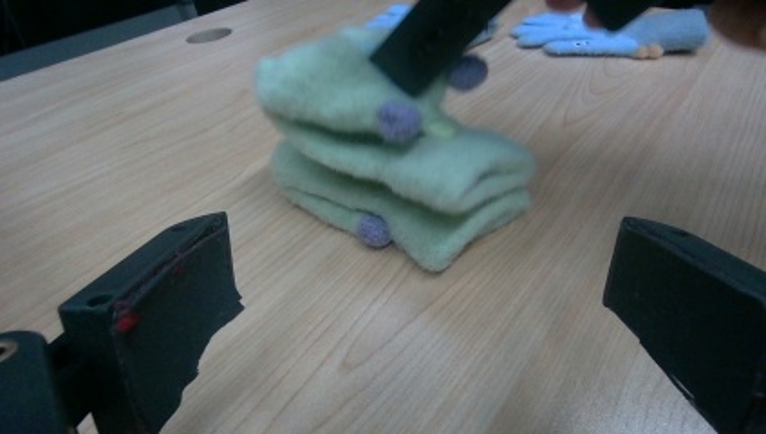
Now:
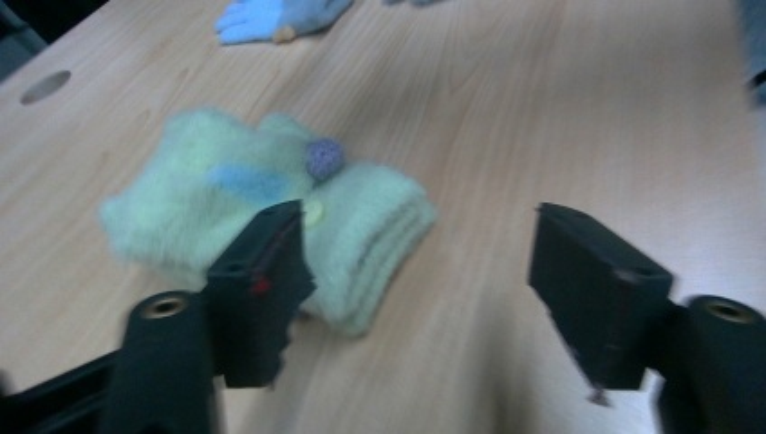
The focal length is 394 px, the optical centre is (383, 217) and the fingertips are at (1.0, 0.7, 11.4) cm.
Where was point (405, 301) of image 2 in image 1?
[482, 263]
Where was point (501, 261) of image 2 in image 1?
[580, 261]
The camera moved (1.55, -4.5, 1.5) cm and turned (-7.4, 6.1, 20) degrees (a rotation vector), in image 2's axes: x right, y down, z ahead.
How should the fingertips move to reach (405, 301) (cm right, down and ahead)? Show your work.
Match in image 1: (482, 263)
Lens distortion: small
Corrected for the turn = (482, 263) rotated by (7.4, -6.1, -20) degrees = (440, 184)
Disparity in y = 184 − 301 = -117 px
Pixels from centre = 184 − 217 = -33 px
Depth = (focal length × move down − pixels from centre × move ahead) ÷ disparity = (394 × (-4.5) − (-33) × 1.5) ÷ (-117) = (-1773 − (-49.5)) ÷ (-117) = -1723.5 ÷ (-117) = 14.7 cm
Right of the camera = (x − centre x) × depth ÷ focal length = (405 − 383) × 14.7 ÷ 394 = 0.8 cm
Down from the camera = (y − centre y) × depth ÷ focal length = (301 − 217) × 14.7 ÷ 394 = 3.1 cm
Offset = (right, down, depth) − fingertips = (0.8, 3.1, 14.7) − (1.0, 0.7, 11.4) = (-0.2, 2.4, 3.3) cm
If I closed now, would that point be between the fingertips? no
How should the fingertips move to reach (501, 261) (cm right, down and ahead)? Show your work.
Match in image 1: (580, 261)
Lens distortion: small
Corrected for the turn = (580, 261) rotated by (7.4, -6.1, -20) degrees = (526, 150)
Disparity in y = 150 − 261 = -111 px
Pixels from centre = 150 − 217 = -67 px
Depth = (focal length × move down − pixels from centre × move ahead) ÷ disparity = (394 × (-4.5) − (-67) × 1.5) ÷ (-111) = (-1773 − (-100.5)) ÷ (-111) = -1672.5 ÷ (-111) = 15.1 cm
Right of the camera = (x − centre x) × depth ÷ focal length = (501 − 383) × 15.1 ÷ 394 = 4.5 cm
Down from the camera = (y − centre y) × depth ÷ focal length = (261 − 217) × 15.1 ÷ 394 = 1.7 cm
Offset = (right, down, depth) − fingertips = (4.5, 1.7, 15.1) − (1.0, 0.7, 11.4) = (3.5, 1.0, 3.7) cm
If I closed now, would that point be between the fingertips? no
